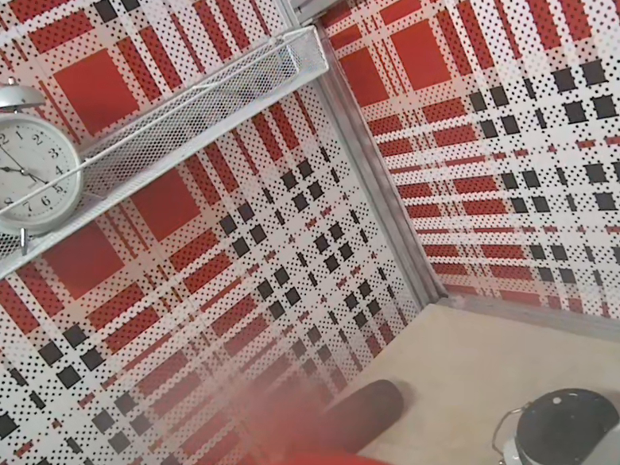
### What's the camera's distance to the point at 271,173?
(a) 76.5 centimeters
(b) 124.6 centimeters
a

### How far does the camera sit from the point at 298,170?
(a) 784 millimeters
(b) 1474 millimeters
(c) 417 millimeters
a

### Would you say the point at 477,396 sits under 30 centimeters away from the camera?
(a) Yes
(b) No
b

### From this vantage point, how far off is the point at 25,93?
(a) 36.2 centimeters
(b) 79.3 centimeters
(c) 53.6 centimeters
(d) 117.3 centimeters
c

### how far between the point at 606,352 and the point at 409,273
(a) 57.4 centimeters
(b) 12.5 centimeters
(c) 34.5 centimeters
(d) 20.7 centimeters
c

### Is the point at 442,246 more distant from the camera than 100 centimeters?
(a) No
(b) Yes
a

